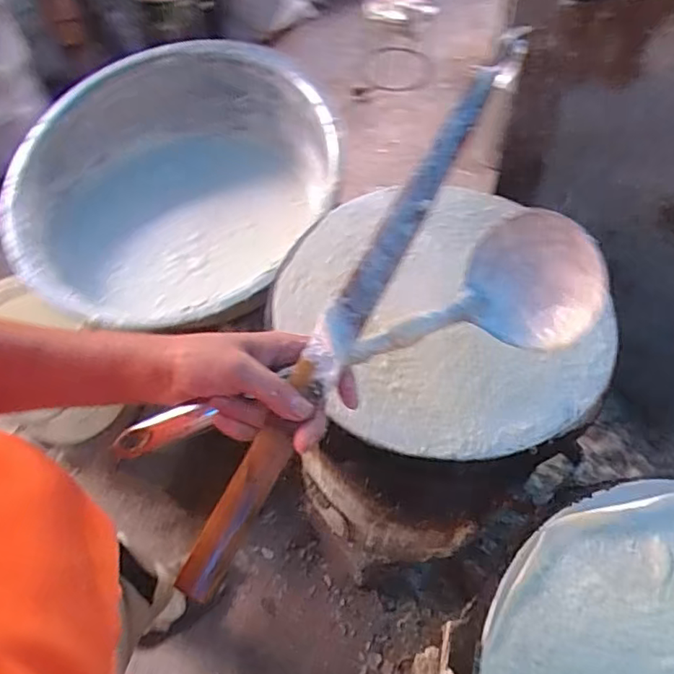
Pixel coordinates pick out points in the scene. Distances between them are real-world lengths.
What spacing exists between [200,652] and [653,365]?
3.711ft

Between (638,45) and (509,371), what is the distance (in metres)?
0.506

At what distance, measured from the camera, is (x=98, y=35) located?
6.882 feet

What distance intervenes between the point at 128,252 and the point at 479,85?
75.0 cm

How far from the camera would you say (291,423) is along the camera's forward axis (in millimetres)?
374

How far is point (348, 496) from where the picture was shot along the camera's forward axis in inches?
30.77

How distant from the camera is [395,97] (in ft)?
7.143

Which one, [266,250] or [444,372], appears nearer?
[444,372]

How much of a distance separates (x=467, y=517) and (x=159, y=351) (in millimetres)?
500

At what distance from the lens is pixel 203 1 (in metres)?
1.205

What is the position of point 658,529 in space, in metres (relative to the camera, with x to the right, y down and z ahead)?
(0.278, 0.167, 0.498)

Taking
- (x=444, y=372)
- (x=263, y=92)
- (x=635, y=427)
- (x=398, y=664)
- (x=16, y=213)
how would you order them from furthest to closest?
(x=635, y=427) → (x=398, y=664) → (x=263, y=92) → (x=16, y=213) → (x=444, y=372)

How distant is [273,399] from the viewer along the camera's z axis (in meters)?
0.368

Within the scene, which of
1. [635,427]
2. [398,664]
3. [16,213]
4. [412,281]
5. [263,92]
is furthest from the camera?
[635,427]

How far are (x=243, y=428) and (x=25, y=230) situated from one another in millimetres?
716

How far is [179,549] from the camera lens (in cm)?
132.8

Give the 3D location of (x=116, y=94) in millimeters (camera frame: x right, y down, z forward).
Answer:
(-402, -443, 1049)

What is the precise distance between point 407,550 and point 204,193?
777 millimetres

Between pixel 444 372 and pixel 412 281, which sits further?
pixel 412 281

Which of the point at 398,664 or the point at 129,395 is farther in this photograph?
the point at 398,664

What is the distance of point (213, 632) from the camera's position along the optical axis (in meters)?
1.230

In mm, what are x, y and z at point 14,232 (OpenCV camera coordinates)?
(-509, -164, 907)

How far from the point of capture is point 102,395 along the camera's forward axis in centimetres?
41.1
